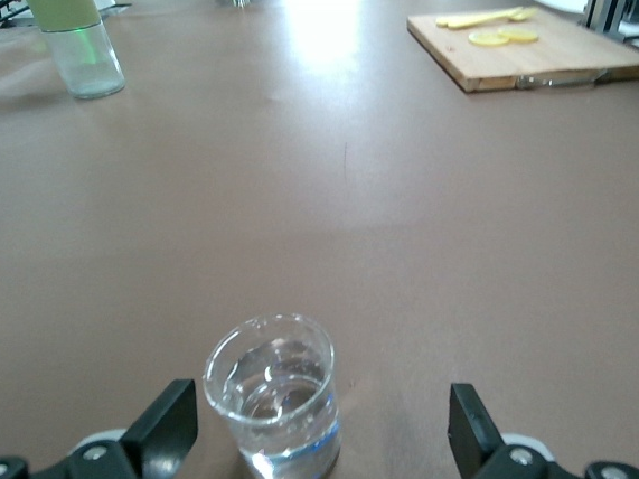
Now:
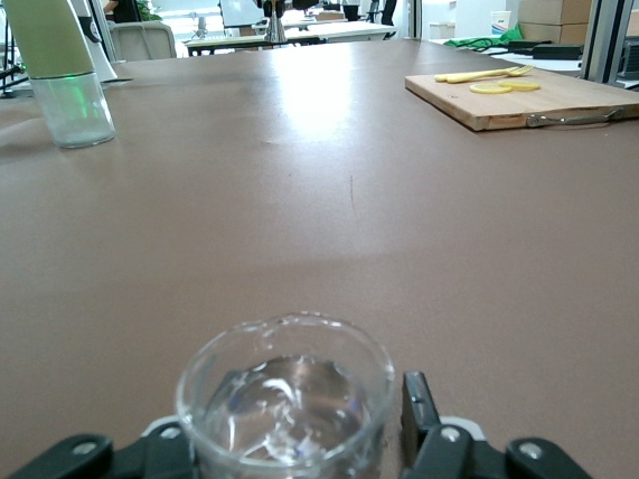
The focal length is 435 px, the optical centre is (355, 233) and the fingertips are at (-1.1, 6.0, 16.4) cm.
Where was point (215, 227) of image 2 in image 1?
[225, 196]
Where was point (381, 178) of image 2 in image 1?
[373, 146]
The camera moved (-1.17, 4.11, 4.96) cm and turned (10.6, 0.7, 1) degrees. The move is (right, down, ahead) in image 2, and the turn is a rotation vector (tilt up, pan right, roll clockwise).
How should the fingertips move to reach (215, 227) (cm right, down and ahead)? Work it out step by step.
In image 1: (225, 196)
Lens distortion: small
Without the rotation = (225, 196) rotated by (-10.6, -0.7, -1) degrees = (219, 279)
Parallax in y = 279 - 227 = 52 px
Pixels from centre = 279 - 233 = 46 px
Depth = (focal length * move down - pixels from centre * move ahead) / parallax = (435 * 4.11 - 46 * 4.96) / 52 = (1787.85 - 228.16) / 52 = 1559.69 / 52 = 30.0 cm
Right of the camera = (x - centre x) * depth / focal length = (215 - 355) * 30.0 / 435 = -9.7 cm
Down from the camera = (y - centre y) * depth / focal length = (227 - 233) * 30.0 / 435 = -0.4 cm
Offset = (right, down, depth) - fingertips = (-9.7, -0.4, 30.0) - (-1.1, 6.0, 16.4) = (-8.6, -6.4, 13.6) cm
Between the fingers? no
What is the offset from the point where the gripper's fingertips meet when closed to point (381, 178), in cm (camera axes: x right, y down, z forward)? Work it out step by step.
In image 1: (373, 146)
Lens distortion: small
Without the rotation = (373, 146) rotated by (-10.6, -0.7, -1) degrees = (367, 227)
Parallax in y = 227 - 178 = 49 px
Pixels from centre = 227 - 233 = -6 px
Depth = (focal length * move down - pixels from centre * move ahead) / parallax = (435 * 4.11 - (-6) * 4.96) / 49 = (1787.85 - (-29.76)) / 49 = 1817.61 / 49 = 37.1 cm
Right of the camera = (x - centre x) * depth / focal length = (381 - 355) * 37.1 / 435 = 2.2 cm
Down from the camera = (y - centre y) * depth / focal length = (178 - 233) * 37.1 / 435 = -4.7 cm
Offset = (right, down, depth) - fingertips = (2.2, -4.7, 37.1) - (-1.1, 6.0, 16.4) = (3.3, -10.7, 20.7) cm
Between the fingers? no
